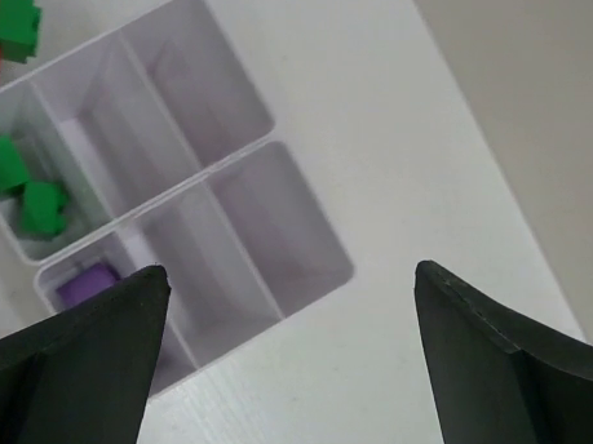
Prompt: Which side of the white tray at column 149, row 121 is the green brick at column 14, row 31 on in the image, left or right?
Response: left

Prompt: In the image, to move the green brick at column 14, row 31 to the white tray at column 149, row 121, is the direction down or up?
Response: down

